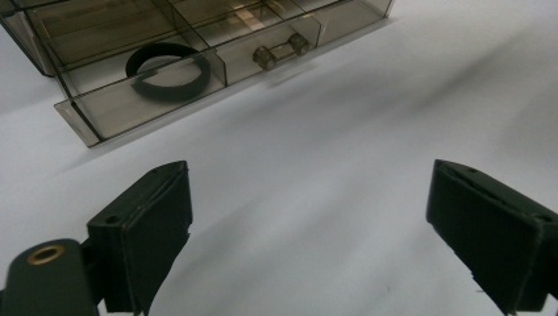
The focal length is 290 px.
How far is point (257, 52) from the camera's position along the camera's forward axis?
16.4 cm

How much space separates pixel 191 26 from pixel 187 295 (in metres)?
0.168

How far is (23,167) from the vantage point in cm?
13.6

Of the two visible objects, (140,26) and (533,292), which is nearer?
(533,292)

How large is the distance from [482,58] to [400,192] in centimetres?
14.2

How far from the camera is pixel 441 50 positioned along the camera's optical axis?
209 mm

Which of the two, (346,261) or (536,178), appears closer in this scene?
(346,261)

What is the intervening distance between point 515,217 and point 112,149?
0.160 meters

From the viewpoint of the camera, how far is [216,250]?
120mm

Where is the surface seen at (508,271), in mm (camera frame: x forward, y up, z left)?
(65, -26, -53)

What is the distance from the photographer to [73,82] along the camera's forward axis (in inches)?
6.62

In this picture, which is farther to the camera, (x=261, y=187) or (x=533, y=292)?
(x=261, y=187)

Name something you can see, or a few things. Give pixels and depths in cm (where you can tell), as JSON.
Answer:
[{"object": "ring", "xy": [171, 90]}, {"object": "small knob handle", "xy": [280, 50], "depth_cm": 17.0}]

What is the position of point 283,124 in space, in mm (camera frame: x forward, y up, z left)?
(161, 19, -2)

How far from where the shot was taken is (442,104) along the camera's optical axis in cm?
17.7

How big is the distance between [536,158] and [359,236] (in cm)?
11.6

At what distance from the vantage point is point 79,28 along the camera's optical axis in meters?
0.161

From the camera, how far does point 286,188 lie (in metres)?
0.138
